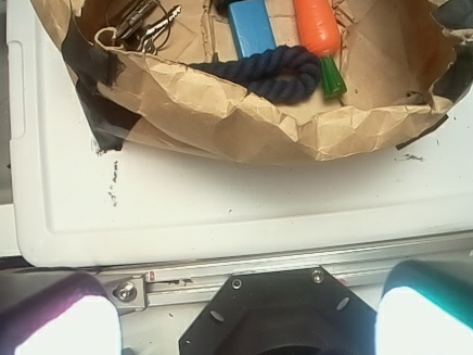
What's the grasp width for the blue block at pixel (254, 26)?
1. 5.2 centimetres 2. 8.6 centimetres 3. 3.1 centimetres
3
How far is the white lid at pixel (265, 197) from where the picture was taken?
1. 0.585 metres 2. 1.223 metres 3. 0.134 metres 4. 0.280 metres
4
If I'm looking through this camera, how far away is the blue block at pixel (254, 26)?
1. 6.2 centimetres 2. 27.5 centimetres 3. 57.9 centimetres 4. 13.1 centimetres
2
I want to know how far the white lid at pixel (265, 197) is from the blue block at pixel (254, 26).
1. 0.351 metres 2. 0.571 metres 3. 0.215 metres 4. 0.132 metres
4
